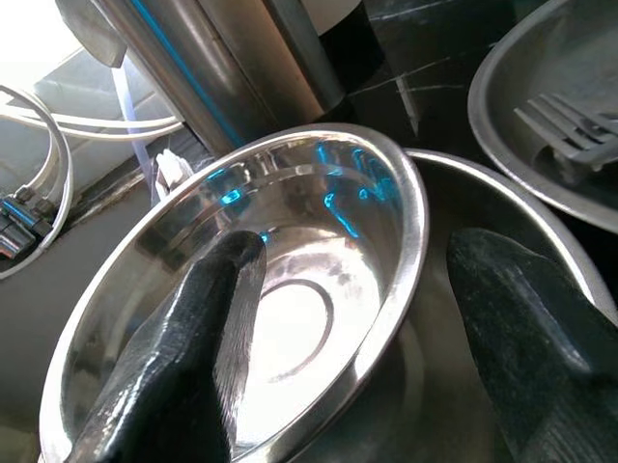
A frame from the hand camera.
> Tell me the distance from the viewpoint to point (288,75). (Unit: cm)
23.1 centimeters
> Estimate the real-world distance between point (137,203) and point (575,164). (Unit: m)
0.365 meters
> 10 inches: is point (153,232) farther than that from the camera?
Nope
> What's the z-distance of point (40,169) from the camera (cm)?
41.2 centimeters
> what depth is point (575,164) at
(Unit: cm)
12.4 centimeters
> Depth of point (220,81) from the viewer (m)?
0.226 meters
